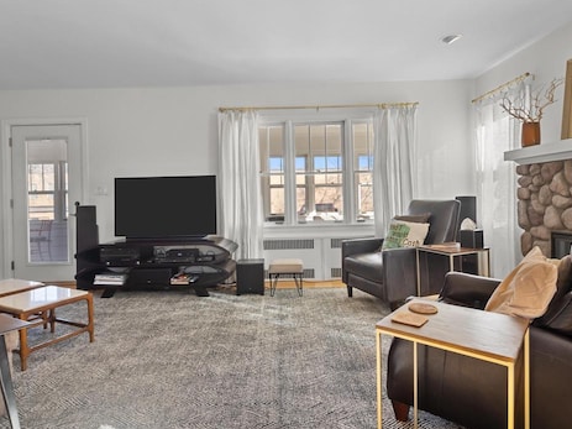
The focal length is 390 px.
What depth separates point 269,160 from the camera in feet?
15.8

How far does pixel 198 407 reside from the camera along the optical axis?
76.4 inches

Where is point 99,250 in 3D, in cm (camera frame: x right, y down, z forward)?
(-206, 39, 420)

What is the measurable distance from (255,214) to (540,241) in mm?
2829

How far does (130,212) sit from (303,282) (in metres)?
2.18

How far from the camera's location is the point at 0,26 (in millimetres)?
2920

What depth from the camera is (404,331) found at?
131 centimetres

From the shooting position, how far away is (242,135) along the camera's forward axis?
15.0ft

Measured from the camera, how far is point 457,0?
2.76 m

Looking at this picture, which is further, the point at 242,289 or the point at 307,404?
the point at 242,289

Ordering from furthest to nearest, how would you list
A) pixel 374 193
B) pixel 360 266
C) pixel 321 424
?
pixel 374 193
pixel 360 266
pixel 321 424

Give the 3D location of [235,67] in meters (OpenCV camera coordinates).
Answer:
(-0.54, -1.55, 4.02)

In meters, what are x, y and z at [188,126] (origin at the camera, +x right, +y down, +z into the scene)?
(-1.20, -1.08, 4.68)

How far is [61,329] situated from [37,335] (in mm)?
185

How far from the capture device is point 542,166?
3354mm

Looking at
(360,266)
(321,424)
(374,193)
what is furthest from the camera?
(374,193)

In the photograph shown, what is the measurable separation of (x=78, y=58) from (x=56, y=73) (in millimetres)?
608

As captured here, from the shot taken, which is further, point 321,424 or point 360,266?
point 360,266

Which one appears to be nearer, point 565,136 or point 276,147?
point 565,136

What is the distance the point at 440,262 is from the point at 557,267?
183 centimetres

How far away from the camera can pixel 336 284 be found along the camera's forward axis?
451 cm

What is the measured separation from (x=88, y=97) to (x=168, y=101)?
0.99m

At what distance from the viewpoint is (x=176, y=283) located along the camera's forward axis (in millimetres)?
4030
